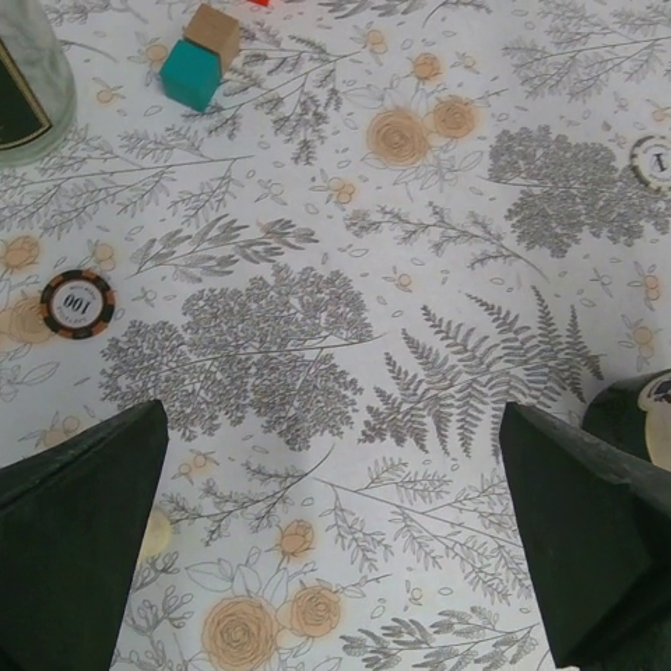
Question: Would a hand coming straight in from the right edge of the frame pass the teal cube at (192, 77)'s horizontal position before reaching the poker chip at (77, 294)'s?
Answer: yes

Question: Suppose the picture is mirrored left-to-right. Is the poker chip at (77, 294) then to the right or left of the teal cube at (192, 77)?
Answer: right

